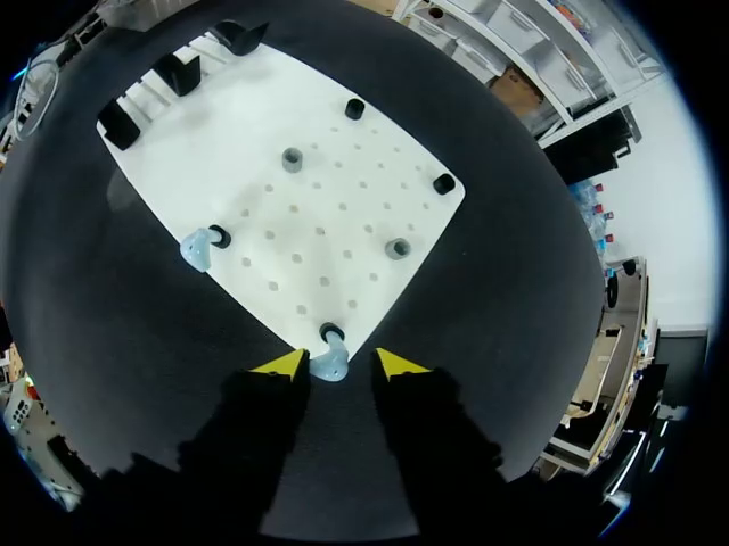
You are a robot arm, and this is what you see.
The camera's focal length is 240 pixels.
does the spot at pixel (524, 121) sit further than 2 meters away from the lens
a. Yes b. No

b

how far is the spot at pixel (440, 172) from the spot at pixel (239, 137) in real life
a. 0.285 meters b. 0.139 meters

b

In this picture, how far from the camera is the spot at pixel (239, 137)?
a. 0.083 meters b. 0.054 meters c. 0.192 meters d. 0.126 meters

d

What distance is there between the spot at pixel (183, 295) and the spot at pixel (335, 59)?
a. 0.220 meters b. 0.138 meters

a

